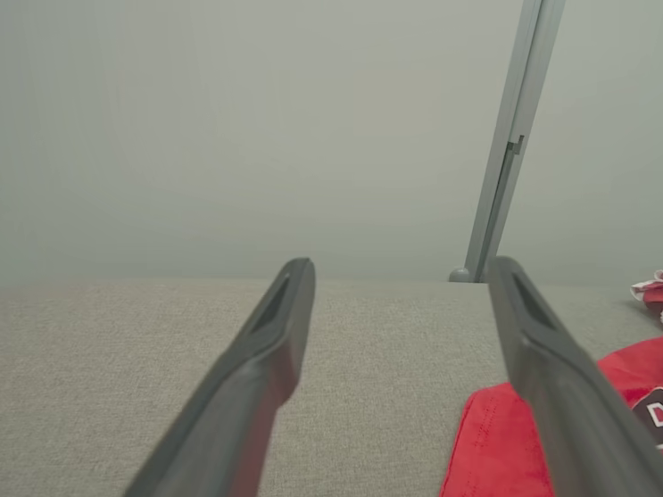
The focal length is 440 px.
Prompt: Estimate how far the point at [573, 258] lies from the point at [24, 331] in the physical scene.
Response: 847 millimetres

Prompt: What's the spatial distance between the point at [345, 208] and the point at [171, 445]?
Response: 689 millimetres

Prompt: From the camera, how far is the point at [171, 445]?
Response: 69 millimetres

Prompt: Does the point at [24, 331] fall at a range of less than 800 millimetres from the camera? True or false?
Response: True

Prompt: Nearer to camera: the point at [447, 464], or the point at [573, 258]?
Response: The point at [447, 464]

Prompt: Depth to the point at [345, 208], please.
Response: 750 millimetres

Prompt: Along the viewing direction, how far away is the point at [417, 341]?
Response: 398 millimetres

